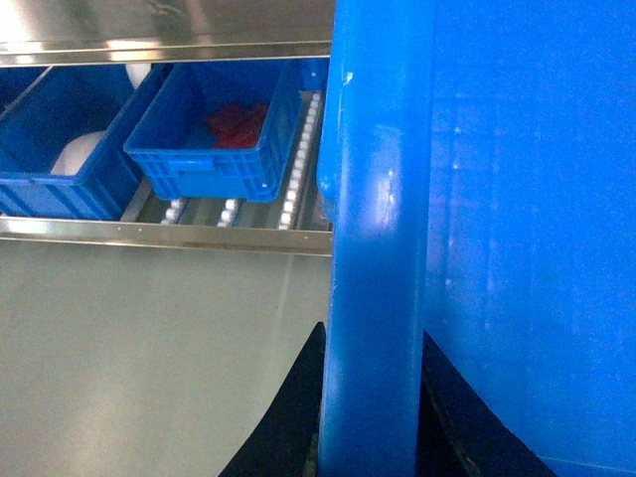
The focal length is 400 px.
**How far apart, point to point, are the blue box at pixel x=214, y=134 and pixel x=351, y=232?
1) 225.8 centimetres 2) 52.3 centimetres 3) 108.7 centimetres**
3) 108.7 centimetres

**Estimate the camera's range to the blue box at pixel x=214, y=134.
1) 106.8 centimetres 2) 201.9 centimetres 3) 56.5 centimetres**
1) 106.8 centimetres

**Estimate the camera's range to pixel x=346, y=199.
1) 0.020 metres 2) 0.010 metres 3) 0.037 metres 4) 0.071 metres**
4) 0.071 metres

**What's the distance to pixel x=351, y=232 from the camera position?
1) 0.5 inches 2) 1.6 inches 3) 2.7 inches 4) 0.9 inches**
3) 2.7 inches

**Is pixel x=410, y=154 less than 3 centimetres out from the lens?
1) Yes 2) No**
2) No

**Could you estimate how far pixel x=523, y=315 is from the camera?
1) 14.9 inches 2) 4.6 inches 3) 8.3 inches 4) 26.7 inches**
3) 8.3 inches

